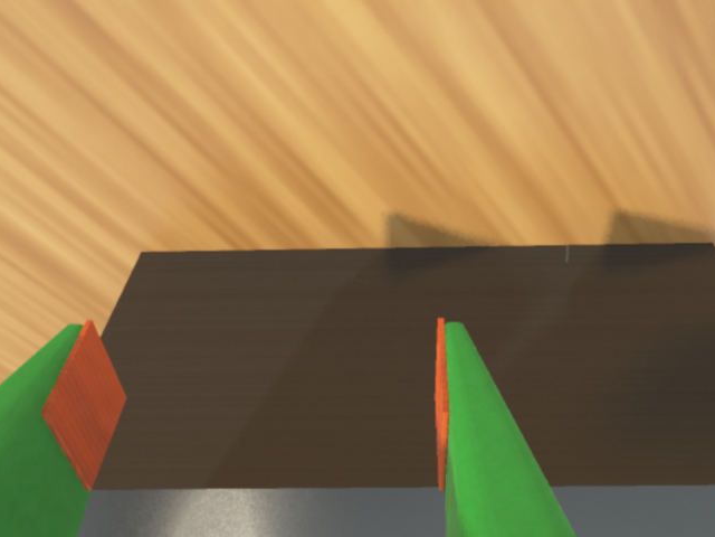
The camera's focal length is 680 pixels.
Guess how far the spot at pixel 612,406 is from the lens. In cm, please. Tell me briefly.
The camera is 11.7 cm from the spot at pixel 612,406.
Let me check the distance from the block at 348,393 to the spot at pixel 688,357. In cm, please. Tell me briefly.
About 6.4 cm apart.
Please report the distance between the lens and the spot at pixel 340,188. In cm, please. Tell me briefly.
14.6 cm or so.
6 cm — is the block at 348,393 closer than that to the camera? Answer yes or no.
No.
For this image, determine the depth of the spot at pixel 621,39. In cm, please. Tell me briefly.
12.2 cm or so.
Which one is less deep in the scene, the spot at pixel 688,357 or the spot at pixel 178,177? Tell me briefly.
Going with the spot at pixel 688,357.
